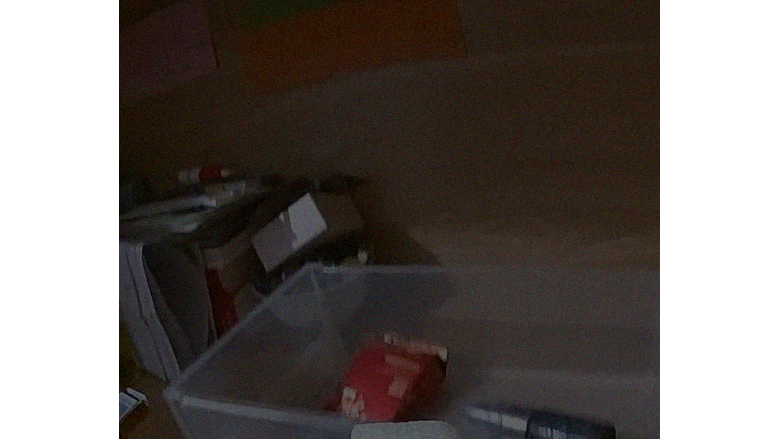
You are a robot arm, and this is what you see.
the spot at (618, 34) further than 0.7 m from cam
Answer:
No
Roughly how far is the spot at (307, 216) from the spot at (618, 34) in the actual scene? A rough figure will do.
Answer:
Approximately 0.28 m
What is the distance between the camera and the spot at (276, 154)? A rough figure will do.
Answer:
Approximately 0.50 m
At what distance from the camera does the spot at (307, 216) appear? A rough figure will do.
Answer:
Approximately 0.42 m
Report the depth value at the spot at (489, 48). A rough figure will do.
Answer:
Approximately 0.39 m
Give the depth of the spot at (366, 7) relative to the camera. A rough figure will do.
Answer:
Approximately 0.42 m
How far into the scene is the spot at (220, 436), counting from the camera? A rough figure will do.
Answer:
Approximately 0.26 m
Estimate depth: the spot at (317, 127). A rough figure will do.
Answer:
Approximately 0.47 m
